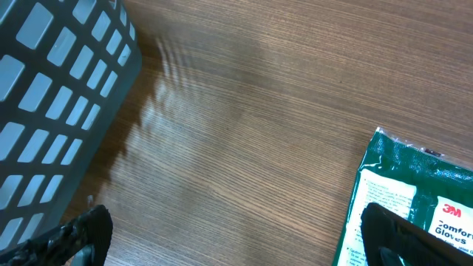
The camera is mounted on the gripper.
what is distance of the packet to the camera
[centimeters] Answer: ~23 cm.
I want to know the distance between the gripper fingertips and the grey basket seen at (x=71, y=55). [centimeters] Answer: ~18 cm.
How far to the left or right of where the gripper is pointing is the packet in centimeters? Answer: Right 17 cm.
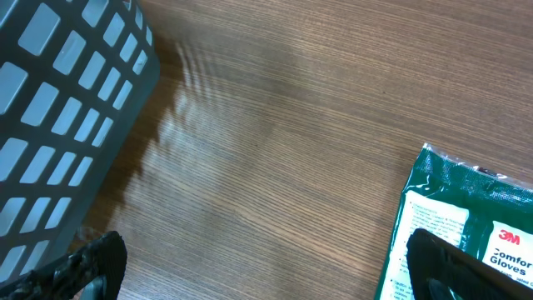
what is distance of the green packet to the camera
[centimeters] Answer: ~23 cm.
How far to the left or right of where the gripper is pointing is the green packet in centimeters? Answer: Right 17 cm.
